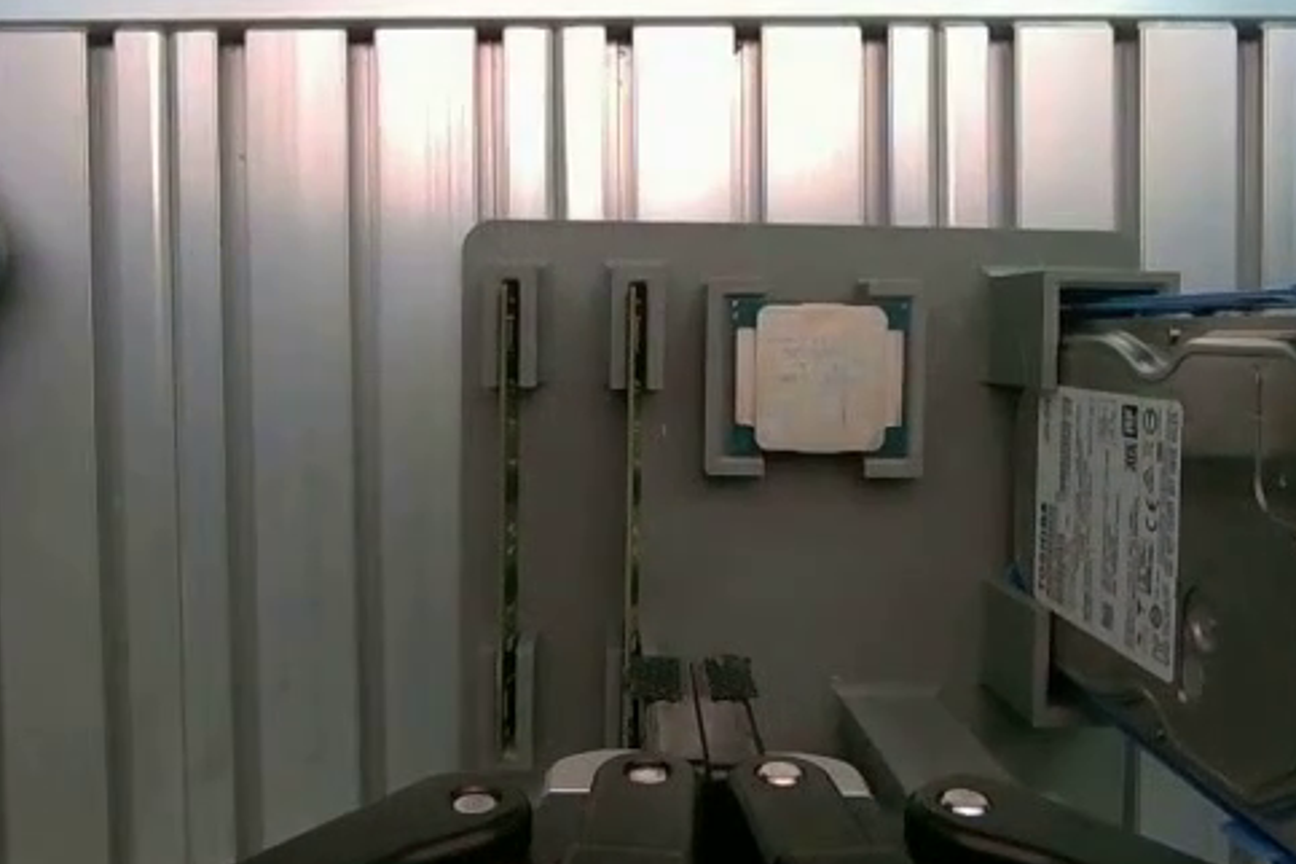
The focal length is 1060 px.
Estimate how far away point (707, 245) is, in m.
0.321
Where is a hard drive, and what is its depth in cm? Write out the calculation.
Position in the image: (1227, 575)
Edge pixels: (1223, 315), (1238, 814)
Size in the image = sqrt((1238 - 1223)^2 + (814 - 315)^2) = 499 px
Physical size: about 10.0 cm
Depth = focal length * physical size / size in the image = 1060 * 10.0 / 499 = 21.2 cm
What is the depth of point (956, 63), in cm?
32.9
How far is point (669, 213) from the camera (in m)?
0.327
